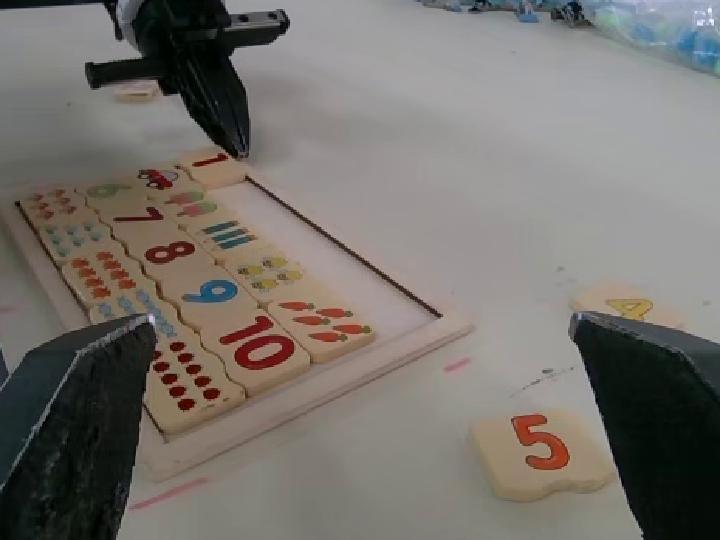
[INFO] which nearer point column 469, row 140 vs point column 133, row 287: Point column 133, row 287
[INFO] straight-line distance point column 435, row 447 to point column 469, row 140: 260 millimetres
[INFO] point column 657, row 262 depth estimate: 284 millimetres
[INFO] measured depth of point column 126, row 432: 83 millimetres
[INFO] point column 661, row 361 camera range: 81 millimetres
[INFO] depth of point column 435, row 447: 182 millimetres
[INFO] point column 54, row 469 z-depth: 61 millimetres
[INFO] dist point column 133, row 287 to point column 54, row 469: 178 millimetres
